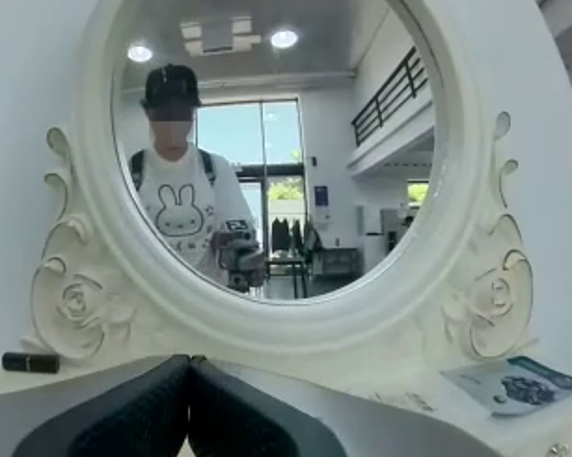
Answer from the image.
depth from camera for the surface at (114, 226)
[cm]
27.1 cm
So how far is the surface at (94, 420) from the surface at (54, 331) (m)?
0.331 m
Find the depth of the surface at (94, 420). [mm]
49 mm
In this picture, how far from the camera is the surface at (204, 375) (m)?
0.092 m
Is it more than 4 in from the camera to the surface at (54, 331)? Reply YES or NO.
YES
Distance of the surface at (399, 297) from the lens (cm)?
31.2 cm
